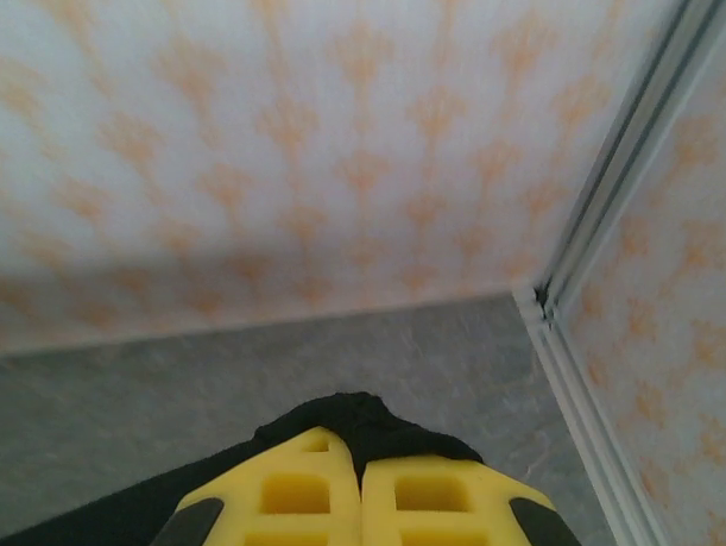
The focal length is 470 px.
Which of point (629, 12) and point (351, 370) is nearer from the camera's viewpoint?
point (629, 12)

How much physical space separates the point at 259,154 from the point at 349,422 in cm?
40.4

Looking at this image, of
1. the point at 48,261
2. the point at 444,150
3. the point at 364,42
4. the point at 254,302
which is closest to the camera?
the point at 364,42

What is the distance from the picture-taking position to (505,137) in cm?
47.6

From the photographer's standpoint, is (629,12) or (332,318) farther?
(332,318)

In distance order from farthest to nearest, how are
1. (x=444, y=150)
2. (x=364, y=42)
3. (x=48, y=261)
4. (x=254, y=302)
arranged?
(x=254, y=302), (x=48, y=261), (x=444, y=150), (x=364, y=42)

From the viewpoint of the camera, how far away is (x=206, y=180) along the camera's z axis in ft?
1.53

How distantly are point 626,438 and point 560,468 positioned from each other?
0.399 ft

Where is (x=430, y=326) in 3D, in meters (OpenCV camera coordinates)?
(0.091, 0.072, 0.626)

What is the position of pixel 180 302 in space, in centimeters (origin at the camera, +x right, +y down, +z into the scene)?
(-24.0, 3.9, 60.8)

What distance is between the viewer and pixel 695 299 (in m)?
0.44

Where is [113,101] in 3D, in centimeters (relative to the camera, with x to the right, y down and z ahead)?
(-21.3, -14.6, 39.2)

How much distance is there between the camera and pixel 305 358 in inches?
23.53

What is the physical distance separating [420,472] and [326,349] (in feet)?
1.78

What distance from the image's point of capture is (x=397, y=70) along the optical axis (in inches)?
15.96

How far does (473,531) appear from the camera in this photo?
5.7cm

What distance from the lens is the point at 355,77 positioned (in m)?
0.41

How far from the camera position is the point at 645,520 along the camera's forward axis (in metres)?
0.51

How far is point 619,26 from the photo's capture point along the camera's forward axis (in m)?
0.40

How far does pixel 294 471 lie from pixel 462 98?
42.6cm

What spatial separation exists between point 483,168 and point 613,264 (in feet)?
0.68

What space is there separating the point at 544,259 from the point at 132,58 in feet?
1.77

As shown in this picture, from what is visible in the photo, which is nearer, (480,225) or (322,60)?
(322,60)
